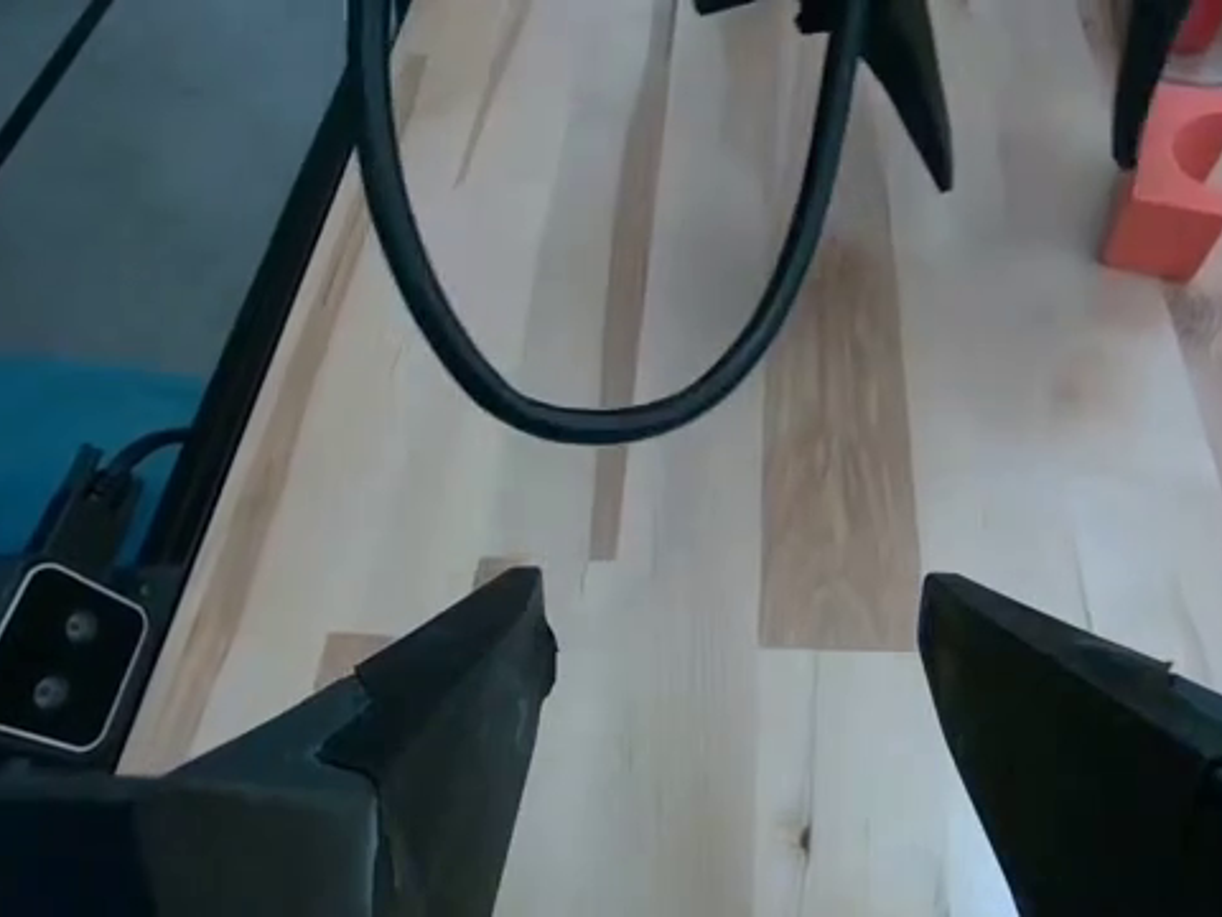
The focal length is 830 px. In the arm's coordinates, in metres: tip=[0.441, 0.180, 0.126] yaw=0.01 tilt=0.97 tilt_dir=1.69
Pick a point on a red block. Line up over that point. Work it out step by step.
Red block: pixel (1172, 215)
Where the gripper would land: (781, 807)
Error right in the picture ≈ 0.138 m
Error up in the picture ≈ 0.167 m
Picture right, in the arm's axes = (cos(yaw), sin(yaw)) = (cos(0.01), sin(0.01)) = (1.000, 0.010)
Picture up, in the arm's axes = (-sin(yaw), cos(yaw)) = (-0.010, 1.000)
Move = error right × picture right + error up × picture up = 0.138 × (1.000, 0.010) + 0.167 × (-0.010, 1.000) = (0.136, 0.168) m
Goal = tip + move = (0.441, 0.180) + (0.136, 0.168) = (0.577, 0.348) m
Distance to move = √(0.136² + 0.168²) = 0.216 m
Lined up to begin with (within 0.02 m)? 0.216 ≥ 0.02, so no
